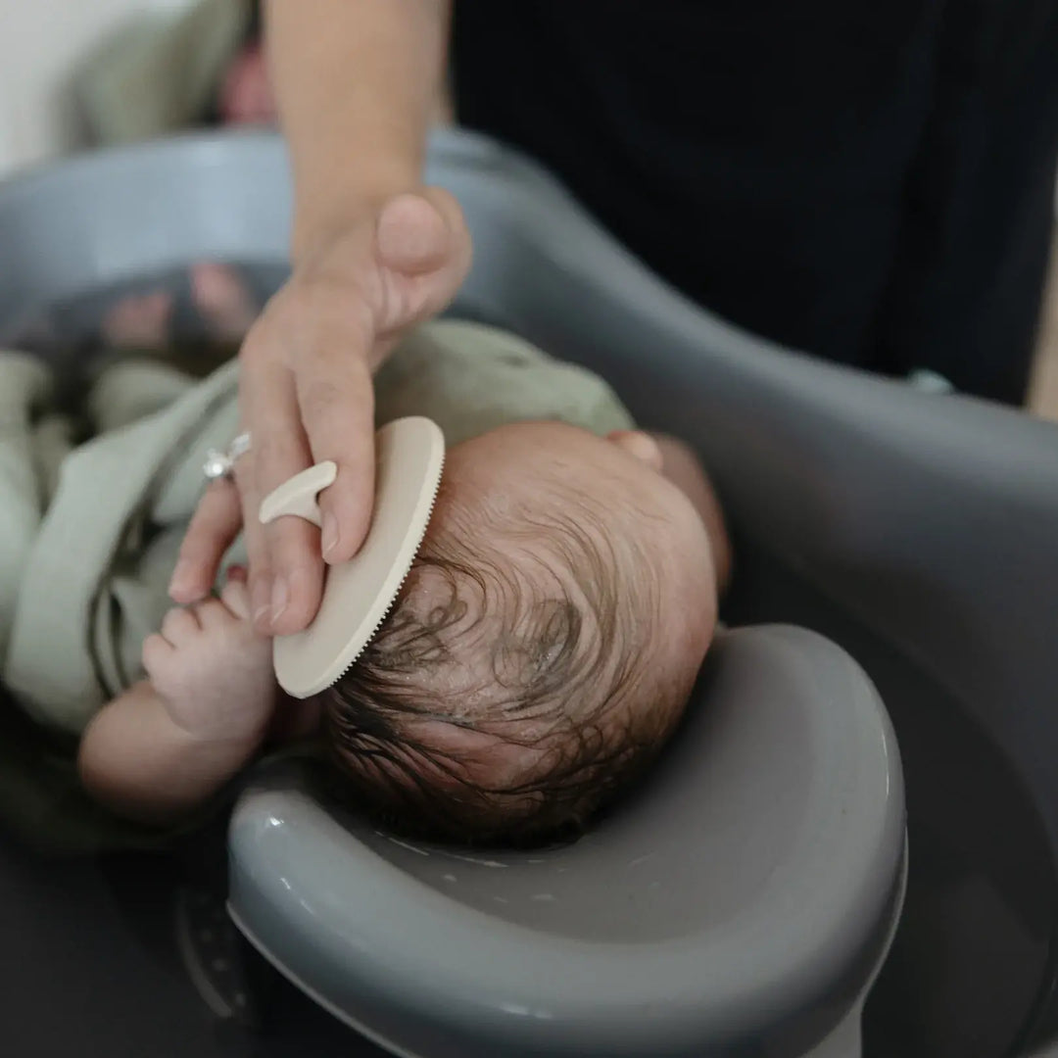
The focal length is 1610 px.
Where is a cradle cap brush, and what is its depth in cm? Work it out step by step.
Position in the image: (371, 563)
Edge pixels: (298, 697), (418, 417)
Span in the image = √((418 − 298)² + (697 − 417)²) = 305 px
Physical span ≈ 7.3 cm
Distance = focal length × physical span / span in the image = 1610 × 7.3 / 305 = 38.5 cm
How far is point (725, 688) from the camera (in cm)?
43.5
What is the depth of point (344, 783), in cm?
42.2
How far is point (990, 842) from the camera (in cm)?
45.5
